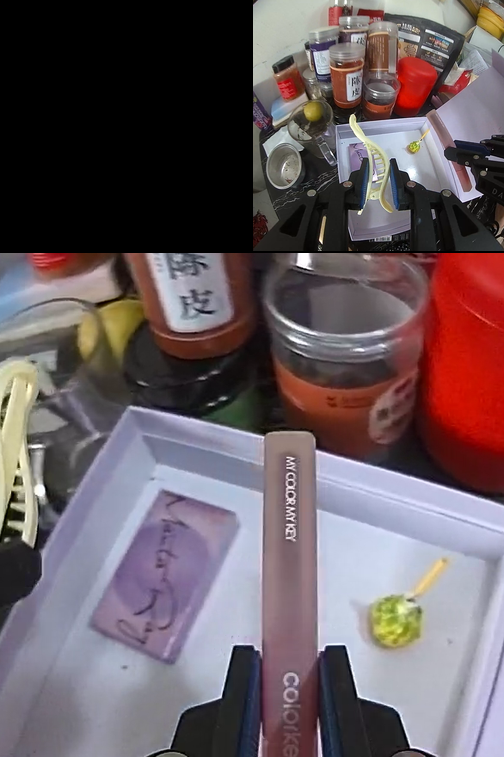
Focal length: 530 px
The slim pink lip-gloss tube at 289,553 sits 12.1 centimetres from the camera.
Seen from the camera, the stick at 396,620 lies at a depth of 24.0 centimetres.
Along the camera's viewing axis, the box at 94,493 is 28.2 centimetres out.
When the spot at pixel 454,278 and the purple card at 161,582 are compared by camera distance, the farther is the purple card at 161,582.
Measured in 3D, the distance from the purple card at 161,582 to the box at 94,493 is 6.0 centimetres.
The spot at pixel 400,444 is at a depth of 30.9 centimetres.
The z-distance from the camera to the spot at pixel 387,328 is 22.5 centimetres.
